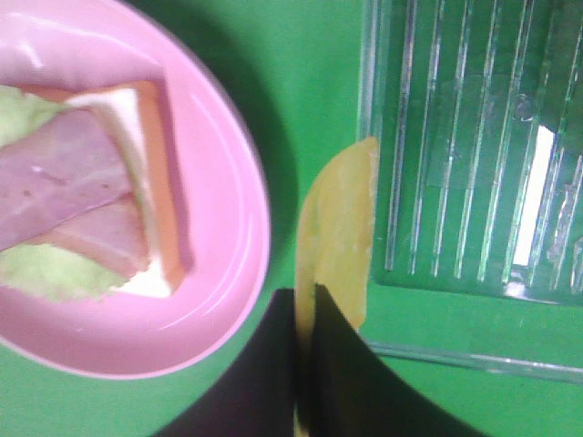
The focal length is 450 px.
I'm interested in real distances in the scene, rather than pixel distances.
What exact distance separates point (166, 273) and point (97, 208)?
0.154 feet

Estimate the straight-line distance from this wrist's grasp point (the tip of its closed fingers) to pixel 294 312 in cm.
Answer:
2.0

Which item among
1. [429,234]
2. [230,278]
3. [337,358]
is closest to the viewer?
[337,358]

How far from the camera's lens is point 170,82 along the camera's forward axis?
21.7 cm

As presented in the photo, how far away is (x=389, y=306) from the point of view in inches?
9.68

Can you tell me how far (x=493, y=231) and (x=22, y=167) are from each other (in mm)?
226

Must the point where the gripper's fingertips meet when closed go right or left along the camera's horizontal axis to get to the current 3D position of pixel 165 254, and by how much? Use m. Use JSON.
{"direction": "left", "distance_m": 0.064}

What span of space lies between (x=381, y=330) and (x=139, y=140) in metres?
0.16

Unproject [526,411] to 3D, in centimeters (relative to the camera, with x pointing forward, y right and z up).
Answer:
(25.2, 12.9, -11.5)

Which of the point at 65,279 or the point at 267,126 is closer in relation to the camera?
the point at 267,126

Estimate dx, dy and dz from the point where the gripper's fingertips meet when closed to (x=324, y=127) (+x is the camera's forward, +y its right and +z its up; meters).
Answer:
(0.096, 0.016, 0.067)

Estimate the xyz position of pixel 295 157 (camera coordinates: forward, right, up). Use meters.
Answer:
(0.225, 0.002, 0.022)

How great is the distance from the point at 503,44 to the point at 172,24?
0.14 meters

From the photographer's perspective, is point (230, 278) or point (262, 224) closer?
point (262, 224)

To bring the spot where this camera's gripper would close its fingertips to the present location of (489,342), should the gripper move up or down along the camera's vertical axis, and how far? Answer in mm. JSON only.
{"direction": "down", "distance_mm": 43}

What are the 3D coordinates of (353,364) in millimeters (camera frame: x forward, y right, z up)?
(80, 11, -29)

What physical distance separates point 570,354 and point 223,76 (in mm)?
224

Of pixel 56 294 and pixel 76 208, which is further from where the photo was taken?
pixel 56 294

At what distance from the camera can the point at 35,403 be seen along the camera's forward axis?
12.77 inches

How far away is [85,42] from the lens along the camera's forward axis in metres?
0.22

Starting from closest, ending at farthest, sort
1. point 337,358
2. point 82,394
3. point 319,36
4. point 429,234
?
1. point 337,358
2. point 319,36
3. point 429,234
4. point 82,394

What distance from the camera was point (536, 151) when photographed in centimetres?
20.5

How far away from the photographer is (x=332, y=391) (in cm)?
7.2

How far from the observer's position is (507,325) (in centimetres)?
23.7

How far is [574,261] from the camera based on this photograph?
0.712 ft

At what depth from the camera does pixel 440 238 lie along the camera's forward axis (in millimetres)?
225

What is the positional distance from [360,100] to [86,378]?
254mm
